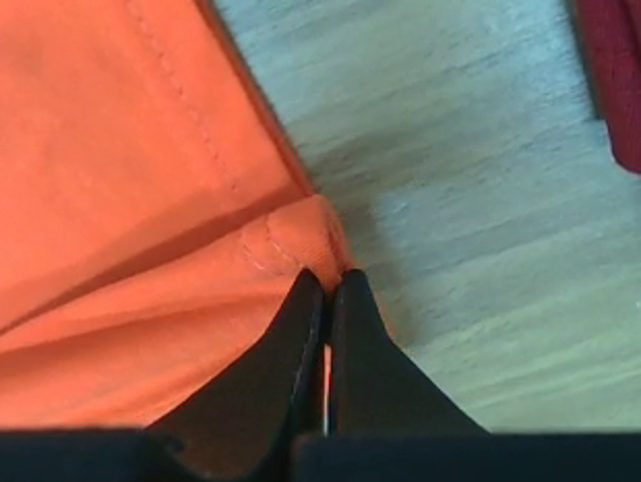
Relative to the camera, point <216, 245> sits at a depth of 16 cm.
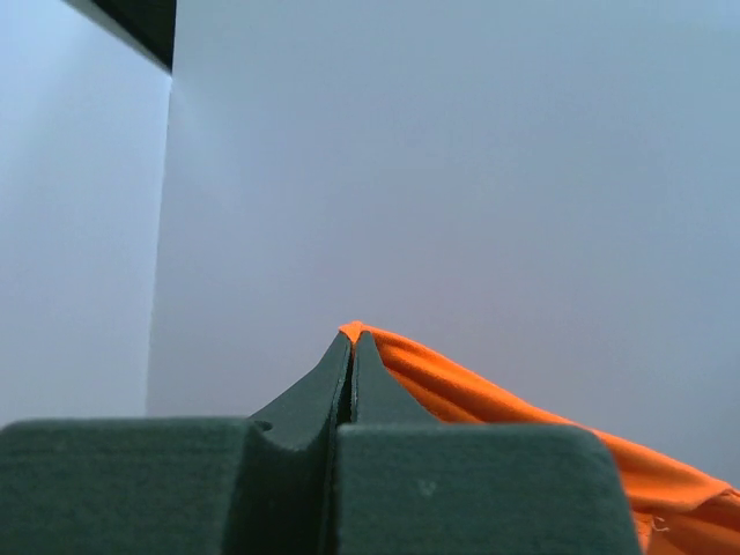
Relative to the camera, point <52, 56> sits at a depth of 42 cm.
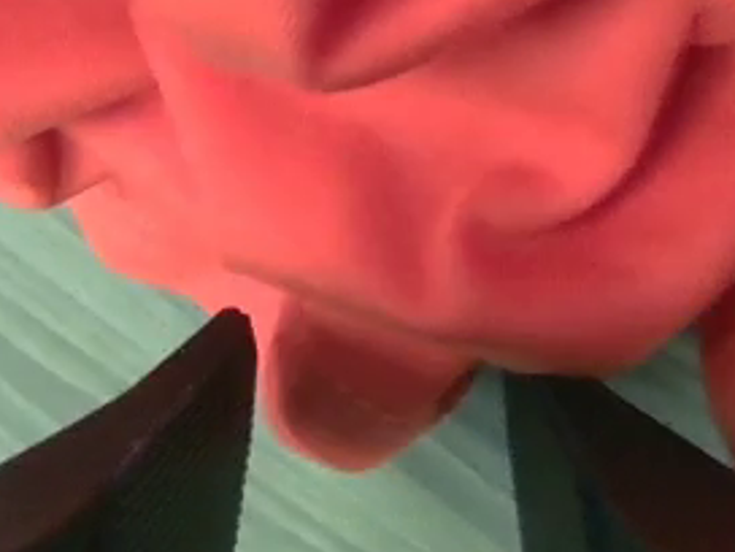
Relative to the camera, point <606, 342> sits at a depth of 10 cm.
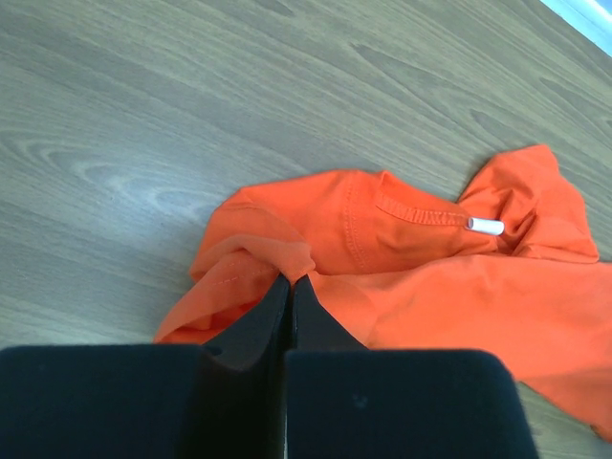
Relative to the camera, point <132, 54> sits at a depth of 24 cm.
